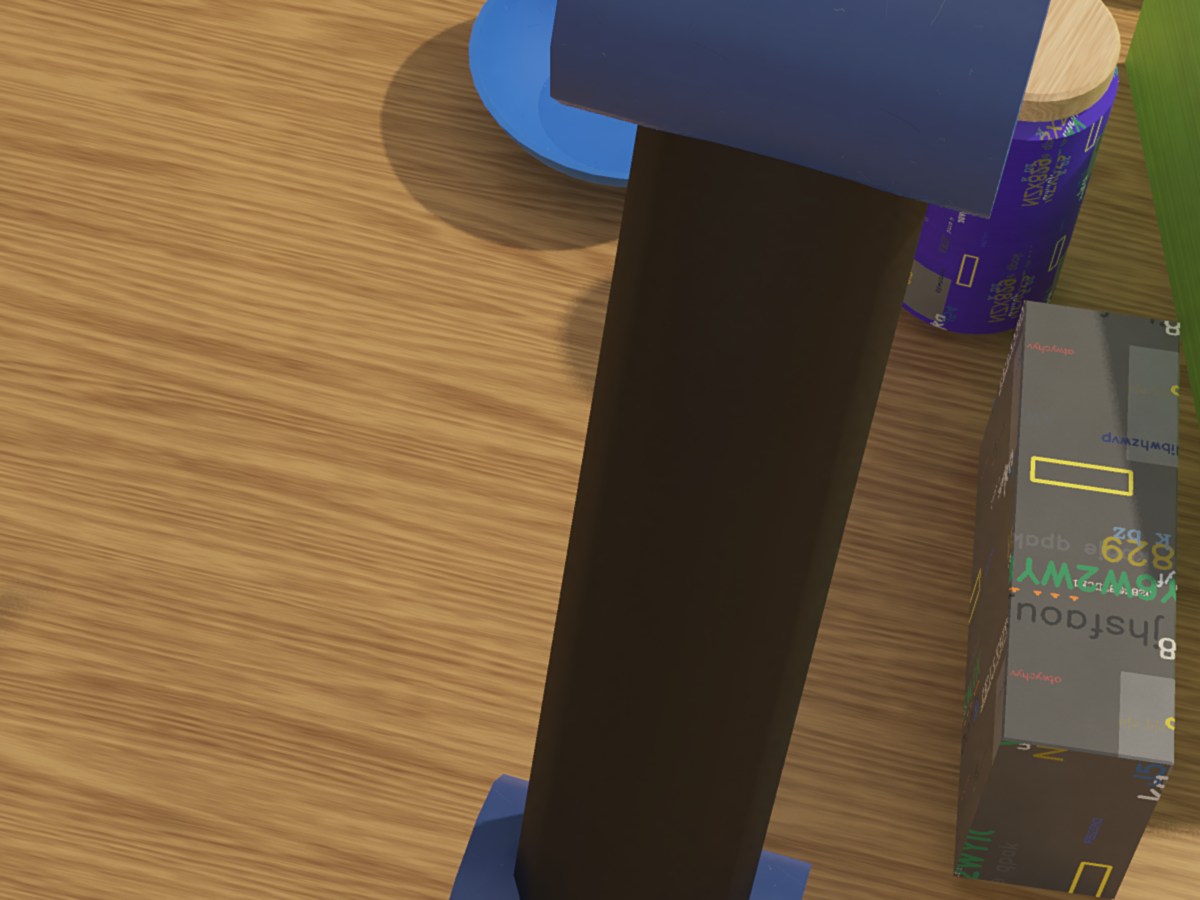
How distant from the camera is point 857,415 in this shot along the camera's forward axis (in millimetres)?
752

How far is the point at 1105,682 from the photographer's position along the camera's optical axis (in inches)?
41.90

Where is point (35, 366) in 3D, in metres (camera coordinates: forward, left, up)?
(1.226, 0.219, 0.032)

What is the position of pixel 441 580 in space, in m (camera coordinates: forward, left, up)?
(1.182, 0.059, -0.049)

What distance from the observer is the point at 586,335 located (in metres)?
1.256

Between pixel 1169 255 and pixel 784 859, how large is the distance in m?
0.442

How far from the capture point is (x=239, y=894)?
3.602 ft

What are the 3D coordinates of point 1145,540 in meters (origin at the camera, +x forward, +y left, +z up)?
(1.101, -0.190, -0.032)

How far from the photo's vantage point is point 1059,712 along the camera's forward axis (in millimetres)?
1056

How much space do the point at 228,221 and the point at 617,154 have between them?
0.537 feet

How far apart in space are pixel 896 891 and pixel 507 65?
40.1cm

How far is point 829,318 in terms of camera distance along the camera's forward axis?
714 millimetres

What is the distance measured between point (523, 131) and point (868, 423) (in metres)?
0.560

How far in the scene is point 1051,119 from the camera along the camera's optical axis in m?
1.168

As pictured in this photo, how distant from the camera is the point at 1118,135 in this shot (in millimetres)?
1343

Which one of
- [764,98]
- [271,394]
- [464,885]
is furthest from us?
[271,394]

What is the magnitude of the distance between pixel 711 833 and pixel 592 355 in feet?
1.390

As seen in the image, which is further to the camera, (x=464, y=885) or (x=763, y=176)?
(x=464, y=885)

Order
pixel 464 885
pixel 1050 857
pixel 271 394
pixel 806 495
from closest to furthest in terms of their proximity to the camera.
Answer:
pixel 806 495 → pixel 464 885 → pixel 1050 857 → pixel 271 394

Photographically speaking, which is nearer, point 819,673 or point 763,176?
point 763,176

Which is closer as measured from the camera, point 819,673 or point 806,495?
point 806,495

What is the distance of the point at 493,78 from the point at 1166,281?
0.290 metres

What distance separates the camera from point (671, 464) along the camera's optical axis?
0.752 m
